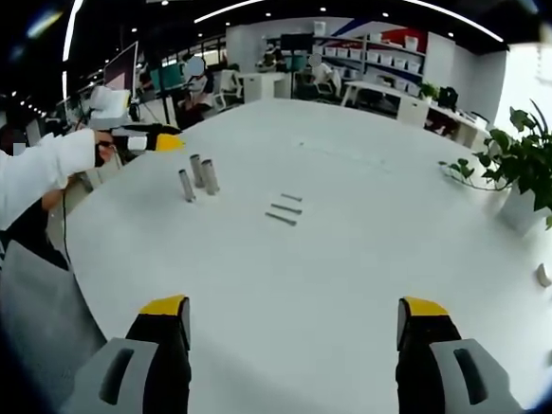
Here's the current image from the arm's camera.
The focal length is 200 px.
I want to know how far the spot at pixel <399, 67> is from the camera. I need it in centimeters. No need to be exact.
Around 322 cm.

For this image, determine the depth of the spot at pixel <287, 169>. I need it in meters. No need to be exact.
About 0.42 m from the camera.

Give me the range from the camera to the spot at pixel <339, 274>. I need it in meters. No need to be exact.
I'd say 0.23 m.

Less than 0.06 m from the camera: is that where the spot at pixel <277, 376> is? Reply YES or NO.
NO

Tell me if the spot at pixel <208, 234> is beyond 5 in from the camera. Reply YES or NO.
YES

